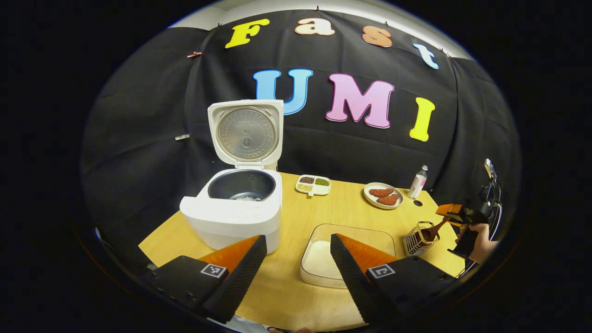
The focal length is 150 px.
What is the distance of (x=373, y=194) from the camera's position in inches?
23.72

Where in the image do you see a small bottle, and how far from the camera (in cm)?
(417,183), 52.8 cm

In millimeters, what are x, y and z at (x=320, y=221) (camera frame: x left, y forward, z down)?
(-75, 465, 194)

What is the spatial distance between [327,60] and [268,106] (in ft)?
1.70

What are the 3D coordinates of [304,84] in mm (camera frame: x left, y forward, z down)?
(-34, 625, -493)

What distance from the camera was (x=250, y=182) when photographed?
1.609 feet

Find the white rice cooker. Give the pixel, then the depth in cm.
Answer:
(231, 217), 23.0 cm

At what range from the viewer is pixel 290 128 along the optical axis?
741mm

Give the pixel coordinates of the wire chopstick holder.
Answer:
(416,240)

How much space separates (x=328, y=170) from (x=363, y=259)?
2.399 ft

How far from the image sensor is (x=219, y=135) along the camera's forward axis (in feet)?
1.37

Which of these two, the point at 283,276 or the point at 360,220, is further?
the point at 360,220

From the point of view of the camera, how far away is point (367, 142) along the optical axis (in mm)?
695

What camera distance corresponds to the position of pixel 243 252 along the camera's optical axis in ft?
0.33

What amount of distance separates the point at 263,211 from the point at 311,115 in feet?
2.00

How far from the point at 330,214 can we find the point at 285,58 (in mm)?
876

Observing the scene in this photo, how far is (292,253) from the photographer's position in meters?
0.34

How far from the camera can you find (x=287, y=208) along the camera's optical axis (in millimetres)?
520

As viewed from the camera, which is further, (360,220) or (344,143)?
(344,143)

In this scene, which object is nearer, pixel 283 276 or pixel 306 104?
pixel 283 276

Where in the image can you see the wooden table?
(287, 296)
